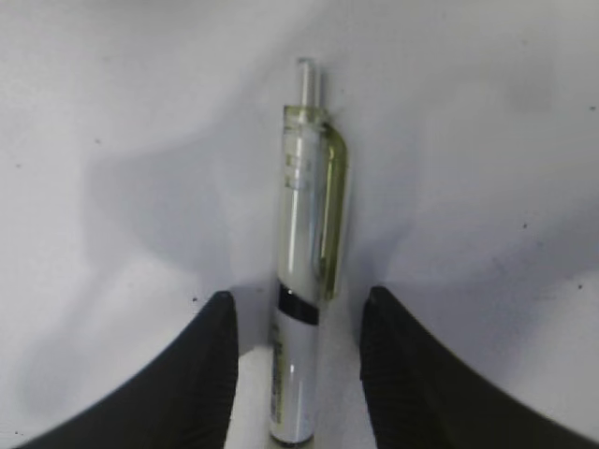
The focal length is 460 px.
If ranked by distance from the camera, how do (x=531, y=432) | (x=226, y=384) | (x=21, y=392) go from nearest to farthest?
(x=531, y=432) < (x=226, y=384) < (x=21, y=392)

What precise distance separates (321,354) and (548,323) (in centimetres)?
6.0

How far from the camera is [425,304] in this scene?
0.398 feet

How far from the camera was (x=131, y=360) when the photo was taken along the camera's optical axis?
0.417 feet

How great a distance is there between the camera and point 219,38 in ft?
0.37

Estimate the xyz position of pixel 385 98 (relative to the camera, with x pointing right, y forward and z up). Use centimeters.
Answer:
(2.1, 11.3, 2.7)

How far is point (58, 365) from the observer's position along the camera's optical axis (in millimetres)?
128

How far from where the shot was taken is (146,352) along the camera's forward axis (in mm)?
126

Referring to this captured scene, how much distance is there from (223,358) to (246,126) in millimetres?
56

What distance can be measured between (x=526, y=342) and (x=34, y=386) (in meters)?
0.14

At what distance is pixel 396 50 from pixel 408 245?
0.05 meters

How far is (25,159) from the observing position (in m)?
0.12

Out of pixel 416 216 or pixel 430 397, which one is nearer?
pixel 430 397

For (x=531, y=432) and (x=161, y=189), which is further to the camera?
(x=161, y=189)

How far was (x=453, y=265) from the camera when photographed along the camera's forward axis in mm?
119

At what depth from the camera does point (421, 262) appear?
120 mm

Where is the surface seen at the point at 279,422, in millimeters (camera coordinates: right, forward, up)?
(-6, 117, -55)
